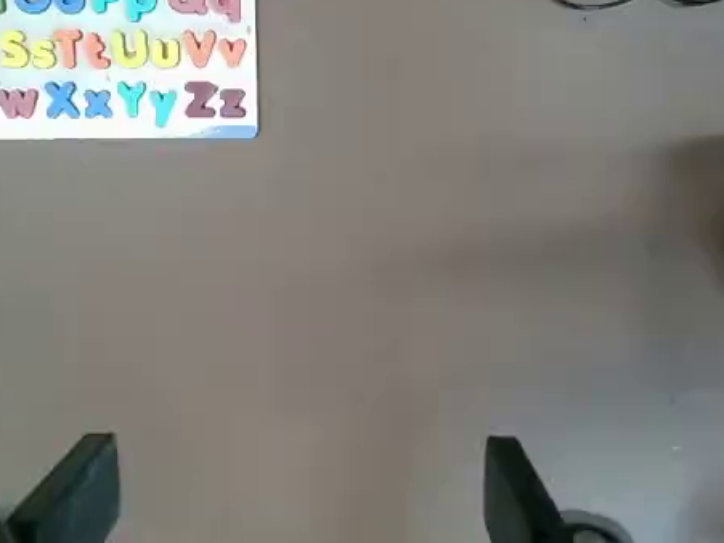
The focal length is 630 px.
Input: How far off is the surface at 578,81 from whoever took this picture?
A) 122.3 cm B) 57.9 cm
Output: B
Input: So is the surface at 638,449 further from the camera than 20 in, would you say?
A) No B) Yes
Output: B
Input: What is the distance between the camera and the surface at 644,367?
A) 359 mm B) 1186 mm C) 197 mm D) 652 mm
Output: D
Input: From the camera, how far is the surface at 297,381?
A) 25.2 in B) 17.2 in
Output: A
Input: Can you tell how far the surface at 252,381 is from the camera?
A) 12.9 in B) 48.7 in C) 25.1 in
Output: C
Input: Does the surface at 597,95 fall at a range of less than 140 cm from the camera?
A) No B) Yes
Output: B
